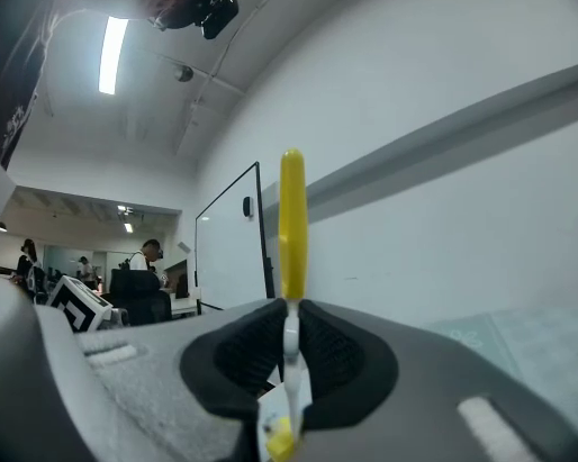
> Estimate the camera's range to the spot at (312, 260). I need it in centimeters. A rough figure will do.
~111 centimeters
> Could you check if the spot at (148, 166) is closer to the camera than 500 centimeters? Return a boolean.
true
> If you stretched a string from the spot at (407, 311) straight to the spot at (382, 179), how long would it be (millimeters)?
~676 millimeters
